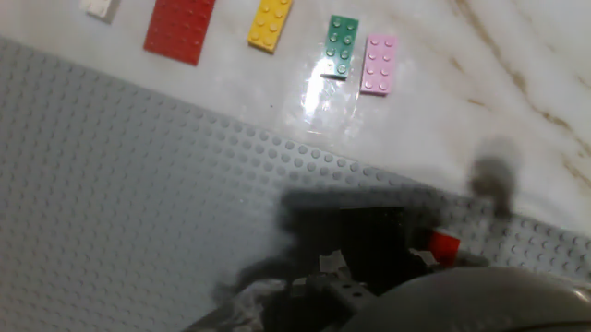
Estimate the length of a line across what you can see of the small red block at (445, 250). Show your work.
True size ~ 1.5 cm
Edge pixels: (429, 245), (456, 254)
Size in the image = sqrt((456 - 429)**2 + (254 - 245)**2) = 28 px
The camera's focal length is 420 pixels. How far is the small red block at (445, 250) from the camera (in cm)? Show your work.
Depth = focal length * true size / size in the image = 420 * 1.5 / 28 = 22.5 cm
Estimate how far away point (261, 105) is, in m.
0.245
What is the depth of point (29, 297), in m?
0.256
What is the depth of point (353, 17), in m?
0.241
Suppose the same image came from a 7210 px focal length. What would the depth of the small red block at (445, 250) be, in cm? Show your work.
Depth = focal length * true size / size in the image = 7210 * 1.5 / 28 = 386.2 cm
